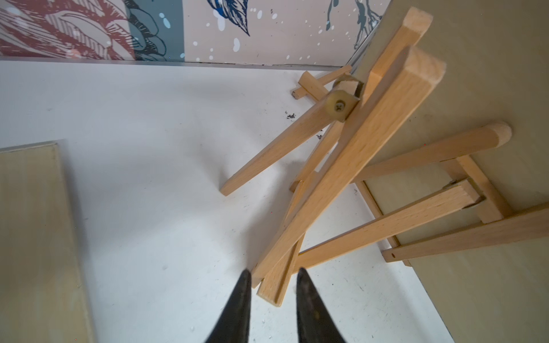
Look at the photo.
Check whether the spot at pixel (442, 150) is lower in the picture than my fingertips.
no
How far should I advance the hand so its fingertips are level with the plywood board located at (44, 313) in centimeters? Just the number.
3.3
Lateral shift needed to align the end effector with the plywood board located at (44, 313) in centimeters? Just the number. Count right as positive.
-19.8
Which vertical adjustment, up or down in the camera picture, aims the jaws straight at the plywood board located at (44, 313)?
down
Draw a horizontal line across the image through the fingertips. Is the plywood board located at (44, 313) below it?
yes
